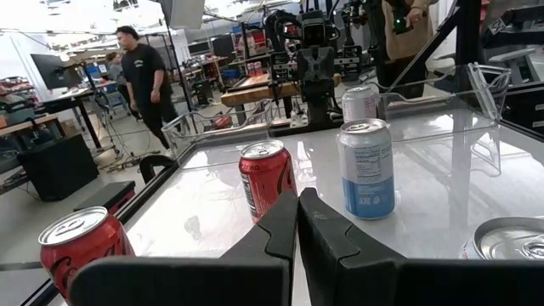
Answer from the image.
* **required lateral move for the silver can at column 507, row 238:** right
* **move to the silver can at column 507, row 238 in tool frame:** 11.1cm to the right, 3.3cm down and 2.2cm forward
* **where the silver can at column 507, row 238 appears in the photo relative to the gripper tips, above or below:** below
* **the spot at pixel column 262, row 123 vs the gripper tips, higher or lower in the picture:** higher
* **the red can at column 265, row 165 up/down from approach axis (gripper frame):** 6.4cm down
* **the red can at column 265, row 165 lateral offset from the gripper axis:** 2.1cm to the left
